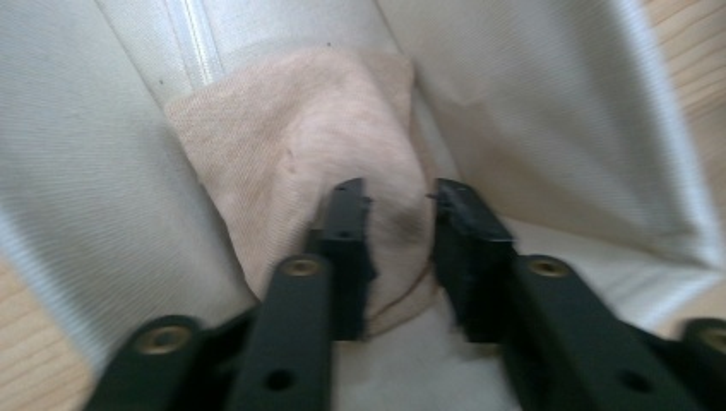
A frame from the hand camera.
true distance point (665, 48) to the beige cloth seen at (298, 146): 194 millimetres
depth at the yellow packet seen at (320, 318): can't see any yellow packet
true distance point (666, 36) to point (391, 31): 146 millimetres
